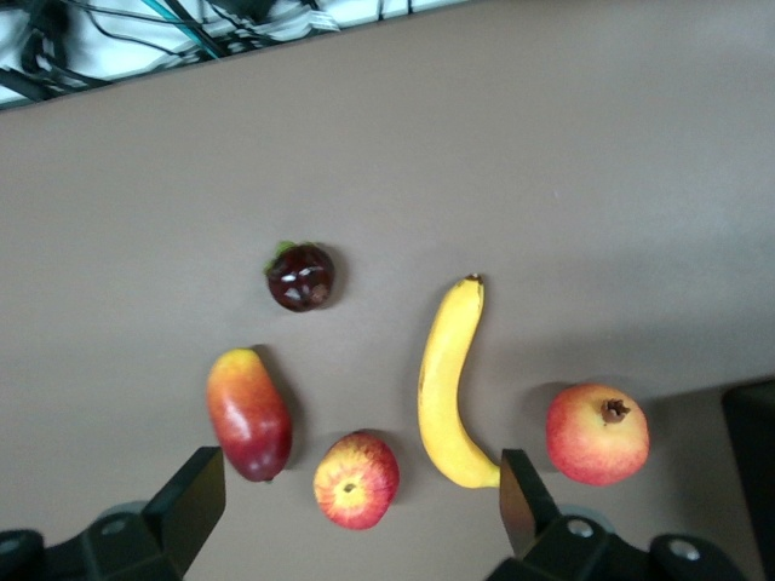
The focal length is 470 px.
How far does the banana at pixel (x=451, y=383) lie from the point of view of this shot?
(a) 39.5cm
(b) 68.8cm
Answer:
a
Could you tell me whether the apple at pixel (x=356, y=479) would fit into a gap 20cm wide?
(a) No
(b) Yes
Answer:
b
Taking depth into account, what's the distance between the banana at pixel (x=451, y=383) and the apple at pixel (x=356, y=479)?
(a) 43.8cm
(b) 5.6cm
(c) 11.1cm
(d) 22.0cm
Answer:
c
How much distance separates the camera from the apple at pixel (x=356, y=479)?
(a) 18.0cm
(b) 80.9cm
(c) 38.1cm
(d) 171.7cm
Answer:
c
